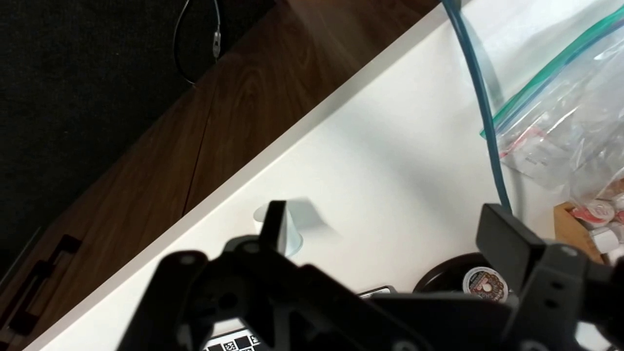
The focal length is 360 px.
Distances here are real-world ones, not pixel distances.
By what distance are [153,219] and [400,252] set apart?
360 millimetres

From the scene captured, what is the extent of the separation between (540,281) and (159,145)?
89.2 cm

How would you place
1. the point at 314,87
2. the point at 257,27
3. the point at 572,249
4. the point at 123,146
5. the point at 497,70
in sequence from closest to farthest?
the point at 572,249 < the point at 497,70 < the point at 314,87 < the point at 257,27 < the point at 123,146

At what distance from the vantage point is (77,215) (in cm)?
103.6

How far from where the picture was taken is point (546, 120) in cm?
35.8

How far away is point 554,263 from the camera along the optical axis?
10.8cm

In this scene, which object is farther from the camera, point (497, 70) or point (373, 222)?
point (373, 222)

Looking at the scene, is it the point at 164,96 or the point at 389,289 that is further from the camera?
the point at 164,96

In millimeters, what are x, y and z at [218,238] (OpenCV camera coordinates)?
(-110, 71, 409)

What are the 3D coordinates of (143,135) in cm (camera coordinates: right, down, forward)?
(-57.6, -14.0, 120.6)

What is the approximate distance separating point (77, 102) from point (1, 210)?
2.001ft

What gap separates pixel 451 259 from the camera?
0.484m

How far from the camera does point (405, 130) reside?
0.353m

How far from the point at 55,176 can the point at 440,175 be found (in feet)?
4.683

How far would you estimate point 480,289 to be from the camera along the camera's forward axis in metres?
0.455

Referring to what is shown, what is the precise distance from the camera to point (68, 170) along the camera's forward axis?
1308mm

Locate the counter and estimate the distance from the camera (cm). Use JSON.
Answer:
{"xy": [404, 146], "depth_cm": 36.5}

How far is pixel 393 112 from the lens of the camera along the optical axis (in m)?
0.340
